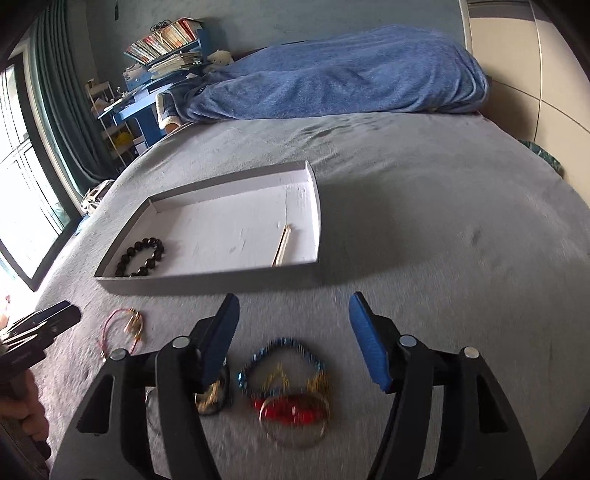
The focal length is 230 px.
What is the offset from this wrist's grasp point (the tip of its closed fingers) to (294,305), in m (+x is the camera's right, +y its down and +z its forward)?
(0.000, 0.018, 0.063)

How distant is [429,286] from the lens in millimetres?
175

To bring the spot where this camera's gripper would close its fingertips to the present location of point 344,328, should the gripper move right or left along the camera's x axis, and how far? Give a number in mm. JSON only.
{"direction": "right", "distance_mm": 41}

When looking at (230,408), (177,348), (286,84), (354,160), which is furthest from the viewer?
(286,84)

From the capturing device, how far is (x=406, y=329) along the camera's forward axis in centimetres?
15.4

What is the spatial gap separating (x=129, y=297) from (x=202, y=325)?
221 mm

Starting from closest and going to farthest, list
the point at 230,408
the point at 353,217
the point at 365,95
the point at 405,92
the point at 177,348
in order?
the point at 177,348 → the point at 230,408 → the point at 353,217 → the point at 405,92 → the point at 365,95

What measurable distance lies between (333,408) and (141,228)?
37.0cm

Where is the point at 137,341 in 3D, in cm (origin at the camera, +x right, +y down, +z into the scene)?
(-16.2, 10.4, 18.1)

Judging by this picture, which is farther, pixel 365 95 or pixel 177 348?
pixel 365 95

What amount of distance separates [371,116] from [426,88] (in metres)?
0.24

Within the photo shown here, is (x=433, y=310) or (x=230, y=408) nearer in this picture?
(x=230, y=408)

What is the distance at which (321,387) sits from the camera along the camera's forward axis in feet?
0.44

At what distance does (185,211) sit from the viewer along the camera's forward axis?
34.0 centimetres

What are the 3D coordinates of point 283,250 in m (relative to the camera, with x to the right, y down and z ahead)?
(-0.009, 0.008, 0.235)

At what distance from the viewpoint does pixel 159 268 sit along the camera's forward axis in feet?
0.83

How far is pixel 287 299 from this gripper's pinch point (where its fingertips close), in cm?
7.0

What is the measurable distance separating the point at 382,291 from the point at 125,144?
2325mm

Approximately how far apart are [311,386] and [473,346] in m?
0.13

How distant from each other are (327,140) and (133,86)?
5.930 ft

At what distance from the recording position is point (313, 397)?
128mm

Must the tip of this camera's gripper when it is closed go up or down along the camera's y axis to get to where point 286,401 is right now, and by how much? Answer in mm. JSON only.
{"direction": "down", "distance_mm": 71}

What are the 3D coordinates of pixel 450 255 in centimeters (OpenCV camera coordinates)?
(16.3, 1.4, 19.3)

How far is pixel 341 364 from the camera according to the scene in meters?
0.15

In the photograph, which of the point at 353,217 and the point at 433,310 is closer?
the point at 433,310

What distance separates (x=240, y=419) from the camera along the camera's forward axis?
0.12 metres

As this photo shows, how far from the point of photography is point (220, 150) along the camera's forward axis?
1.750ft
